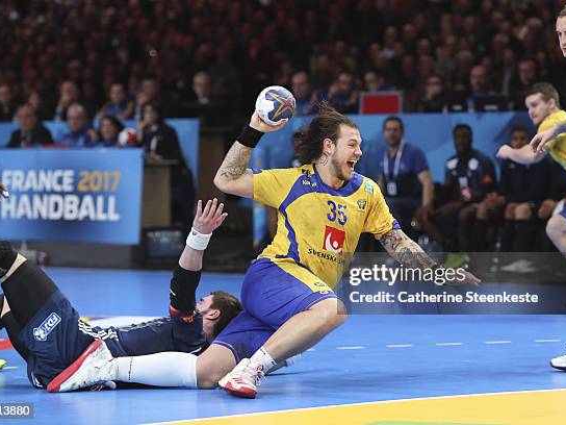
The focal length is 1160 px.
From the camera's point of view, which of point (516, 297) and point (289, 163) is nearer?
point (516, 297)

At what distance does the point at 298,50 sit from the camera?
19.3 metres

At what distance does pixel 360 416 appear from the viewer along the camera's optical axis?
5.49 metres

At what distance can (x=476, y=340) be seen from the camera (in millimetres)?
8559

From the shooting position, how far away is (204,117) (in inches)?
646

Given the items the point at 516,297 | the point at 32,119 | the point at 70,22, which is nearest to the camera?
the point at 516,297

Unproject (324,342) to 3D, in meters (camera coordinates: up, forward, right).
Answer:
(-0.95, 8.53, 0.30)

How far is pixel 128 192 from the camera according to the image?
14456 millimetres

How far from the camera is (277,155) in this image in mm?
13586

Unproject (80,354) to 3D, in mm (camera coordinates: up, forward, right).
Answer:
(-768, 6274, -1094)

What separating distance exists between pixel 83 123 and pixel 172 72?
3745mm

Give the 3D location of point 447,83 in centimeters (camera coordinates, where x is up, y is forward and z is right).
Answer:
(168, 1521, 216)

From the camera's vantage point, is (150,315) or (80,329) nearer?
(80,329)

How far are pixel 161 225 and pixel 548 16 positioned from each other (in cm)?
611

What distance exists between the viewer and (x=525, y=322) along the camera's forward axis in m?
9.51

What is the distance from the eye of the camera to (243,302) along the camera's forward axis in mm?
6624

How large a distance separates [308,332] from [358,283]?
3.15 ft

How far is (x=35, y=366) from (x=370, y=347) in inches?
108

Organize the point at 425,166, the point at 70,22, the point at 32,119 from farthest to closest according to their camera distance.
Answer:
1. the point at 70,22
2. the point at 32,119
3. the point at 425,166

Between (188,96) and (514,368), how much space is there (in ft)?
37.7

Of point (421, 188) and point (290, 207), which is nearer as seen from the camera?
point (290, 207)

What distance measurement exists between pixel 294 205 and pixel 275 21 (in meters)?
13.6

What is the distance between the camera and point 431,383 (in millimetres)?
6537
